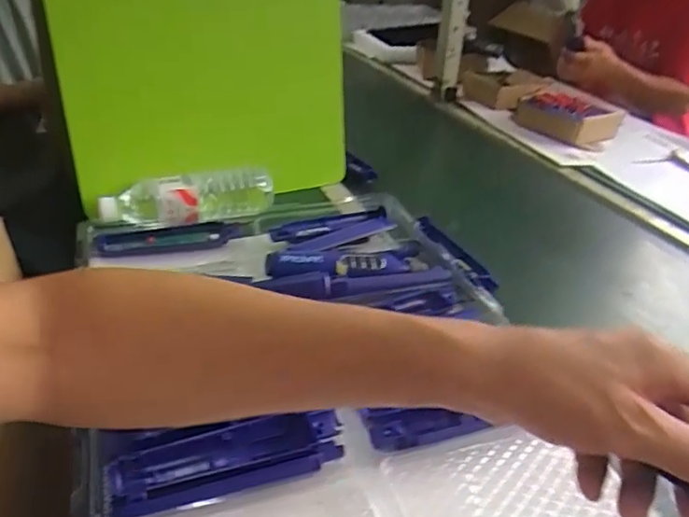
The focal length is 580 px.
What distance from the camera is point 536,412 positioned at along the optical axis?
28.6cm

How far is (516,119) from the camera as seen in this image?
143.8 cm

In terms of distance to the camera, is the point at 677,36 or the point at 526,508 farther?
the point at 677,36

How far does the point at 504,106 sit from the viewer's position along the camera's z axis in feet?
4.917

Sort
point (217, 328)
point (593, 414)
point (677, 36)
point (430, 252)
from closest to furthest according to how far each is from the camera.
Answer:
point (593, 414)
point (217, 328)
point (430, 252)
point (677, 36)

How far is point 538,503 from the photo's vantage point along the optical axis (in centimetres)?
46.3

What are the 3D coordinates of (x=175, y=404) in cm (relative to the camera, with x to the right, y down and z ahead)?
(-9.6, 8.3, 33.1)

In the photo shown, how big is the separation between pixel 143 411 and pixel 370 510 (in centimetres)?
20.7

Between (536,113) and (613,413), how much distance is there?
124.3 centimetres

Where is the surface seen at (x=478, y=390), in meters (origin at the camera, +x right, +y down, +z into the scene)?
(0.067, 0.066, 0.292)

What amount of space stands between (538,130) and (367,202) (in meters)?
0.678

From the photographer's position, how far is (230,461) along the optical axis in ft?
1.478

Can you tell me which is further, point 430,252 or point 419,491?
point 430,252

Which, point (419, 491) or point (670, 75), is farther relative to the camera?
point (670, 75)

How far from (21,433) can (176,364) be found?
12.51 inches

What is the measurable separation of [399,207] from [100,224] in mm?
443

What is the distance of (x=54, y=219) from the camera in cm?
152.8

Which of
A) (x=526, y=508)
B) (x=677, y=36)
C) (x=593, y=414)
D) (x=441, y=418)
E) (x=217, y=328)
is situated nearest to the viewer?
(x=593, y=414)

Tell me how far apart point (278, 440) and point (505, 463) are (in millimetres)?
191

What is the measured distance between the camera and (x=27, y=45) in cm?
136.8

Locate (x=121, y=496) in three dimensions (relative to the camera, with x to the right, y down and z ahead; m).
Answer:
(-0.159, 0.170, 0.414)

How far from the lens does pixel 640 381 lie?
0.941 ft

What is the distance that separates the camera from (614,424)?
27.6 centimetres
